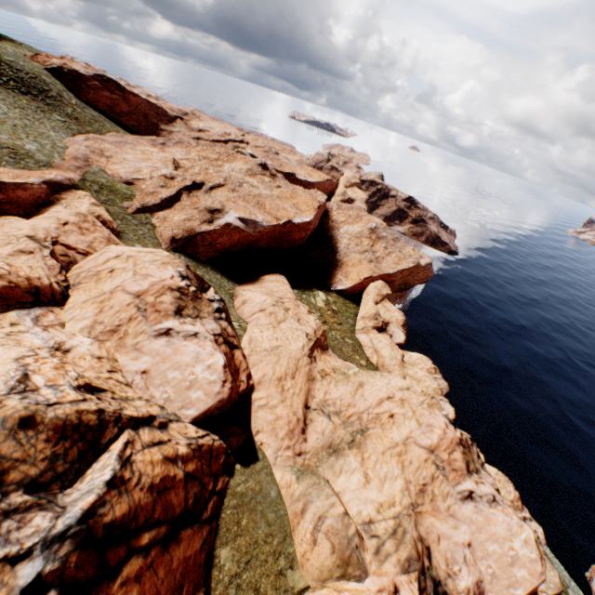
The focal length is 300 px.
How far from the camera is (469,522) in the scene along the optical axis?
21344 millimetres

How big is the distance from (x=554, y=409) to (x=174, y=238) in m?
60.0

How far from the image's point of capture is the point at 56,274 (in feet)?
72.8

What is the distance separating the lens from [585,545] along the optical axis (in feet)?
99.1

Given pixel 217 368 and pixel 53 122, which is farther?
pixel 53 122

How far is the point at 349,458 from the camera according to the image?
22859 mm

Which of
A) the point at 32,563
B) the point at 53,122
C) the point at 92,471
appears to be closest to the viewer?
the point at 32,563

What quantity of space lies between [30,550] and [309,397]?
19.7m

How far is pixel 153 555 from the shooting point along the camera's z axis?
1187cm

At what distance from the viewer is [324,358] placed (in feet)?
102

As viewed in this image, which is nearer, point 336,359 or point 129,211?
point 336,359

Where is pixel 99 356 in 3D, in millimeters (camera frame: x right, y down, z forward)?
(-12593, 3746, 18875)

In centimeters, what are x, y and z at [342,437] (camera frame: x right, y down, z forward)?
(364, 1131, 2405)

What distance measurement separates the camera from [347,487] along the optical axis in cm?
2139

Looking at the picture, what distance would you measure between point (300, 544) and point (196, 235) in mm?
32125

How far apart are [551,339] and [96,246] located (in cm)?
8167

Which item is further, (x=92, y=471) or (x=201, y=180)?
(x=201, y=180)

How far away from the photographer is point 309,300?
144 feet

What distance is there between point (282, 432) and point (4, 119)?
51.1 m

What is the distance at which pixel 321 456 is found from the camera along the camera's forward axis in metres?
23.0

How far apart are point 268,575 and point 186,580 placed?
5.03 meters

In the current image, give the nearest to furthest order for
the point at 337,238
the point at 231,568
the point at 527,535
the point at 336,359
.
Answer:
the point at 231,568
the point at 527,535
the point at 336,359
the point at 337,238

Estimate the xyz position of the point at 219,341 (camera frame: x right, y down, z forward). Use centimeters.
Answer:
(-594, 338, 2275)
